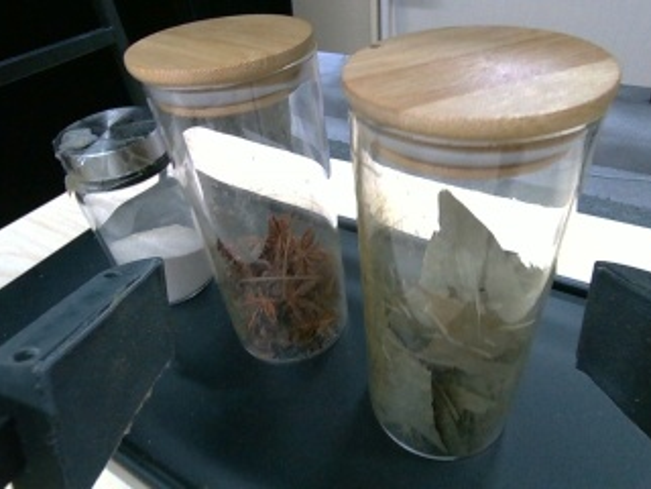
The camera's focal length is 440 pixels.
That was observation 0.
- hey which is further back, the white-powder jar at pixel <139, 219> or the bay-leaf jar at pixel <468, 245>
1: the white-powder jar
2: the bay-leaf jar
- 1
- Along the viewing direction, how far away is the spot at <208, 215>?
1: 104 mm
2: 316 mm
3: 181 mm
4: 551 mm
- 3
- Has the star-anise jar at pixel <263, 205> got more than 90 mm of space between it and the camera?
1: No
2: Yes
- 2
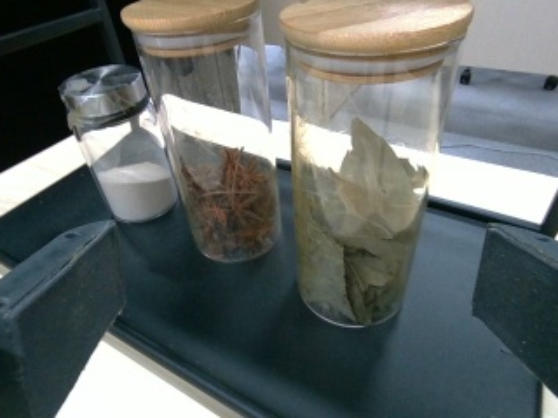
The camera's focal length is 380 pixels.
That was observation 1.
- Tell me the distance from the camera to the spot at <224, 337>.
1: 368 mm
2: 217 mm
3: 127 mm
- 2
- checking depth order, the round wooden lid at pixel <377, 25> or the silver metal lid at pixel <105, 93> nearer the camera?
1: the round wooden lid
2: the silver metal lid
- 1
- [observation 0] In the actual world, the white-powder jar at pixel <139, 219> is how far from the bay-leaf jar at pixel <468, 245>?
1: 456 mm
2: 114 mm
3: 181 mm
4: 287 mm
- 3
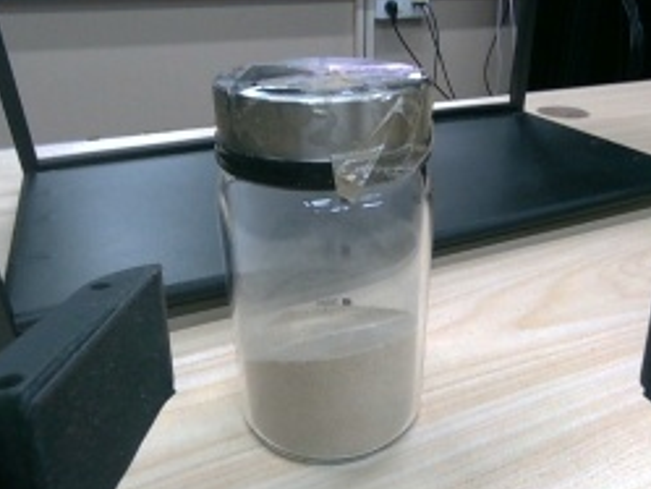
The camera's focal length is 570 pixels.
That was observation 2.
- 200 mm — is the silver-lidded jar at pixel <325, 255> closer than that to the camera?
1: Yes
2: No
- 1
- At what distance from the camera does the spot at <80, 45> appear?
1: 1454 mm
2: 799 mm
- 1
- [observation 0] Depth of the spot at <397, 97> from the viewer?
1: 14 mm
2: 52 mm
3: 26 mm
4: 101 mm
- 4
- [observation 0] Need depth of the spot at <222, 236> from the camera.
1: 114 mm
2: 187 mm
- 2
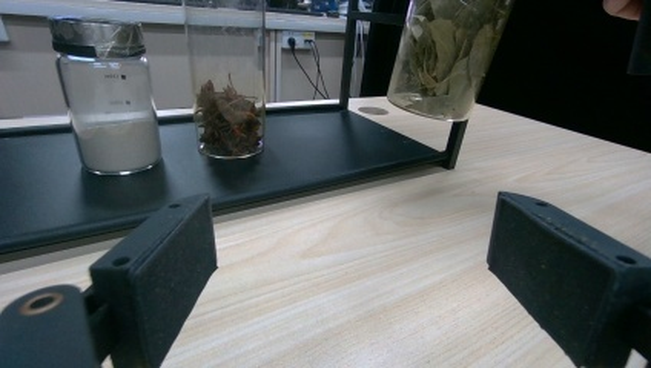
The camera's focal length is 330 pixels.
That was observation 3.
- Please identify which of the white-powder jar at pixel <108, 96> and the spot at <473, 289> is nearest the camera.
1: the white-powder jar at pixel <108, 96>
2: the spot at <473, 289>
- 2
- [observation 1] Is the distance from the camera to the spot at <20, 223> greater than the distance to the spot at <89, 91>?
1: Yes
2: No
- 1
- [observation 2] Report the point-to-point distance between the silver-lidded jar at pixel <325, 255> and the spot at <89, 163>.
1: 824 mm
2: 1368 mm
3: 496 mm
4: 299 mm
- 4
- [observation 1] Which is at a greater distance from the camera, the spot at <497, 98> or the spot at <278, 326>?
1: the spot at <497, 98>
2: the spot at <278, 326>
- 1
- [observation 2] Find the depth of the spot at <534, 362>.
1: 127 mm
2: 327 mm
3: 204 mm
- 3
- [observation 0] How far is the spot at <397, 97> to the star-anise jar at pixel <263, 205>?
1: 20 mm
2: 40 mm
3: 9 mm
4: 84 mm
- 4
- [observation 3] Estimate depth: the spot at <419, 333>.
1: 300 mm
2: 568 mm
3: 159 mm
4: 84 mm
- 3
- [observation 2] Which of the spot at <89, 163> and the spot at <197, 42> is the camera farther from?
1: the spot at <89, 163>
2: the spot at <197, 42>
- 2
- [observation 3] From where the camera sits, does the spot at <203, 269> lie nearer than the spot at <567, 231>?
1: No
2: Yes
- 1
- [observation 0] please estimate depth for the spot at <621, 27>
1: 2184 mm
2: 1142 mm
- 2
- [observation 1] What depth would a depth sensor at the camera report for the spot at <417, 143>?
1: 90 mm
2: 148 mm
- 2
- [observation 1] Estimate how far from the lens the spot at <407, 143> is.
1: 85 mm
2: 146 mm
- 2
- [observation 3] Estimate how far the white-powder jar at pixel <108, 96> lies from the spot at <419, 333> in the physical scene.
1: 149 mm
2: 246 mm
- 2
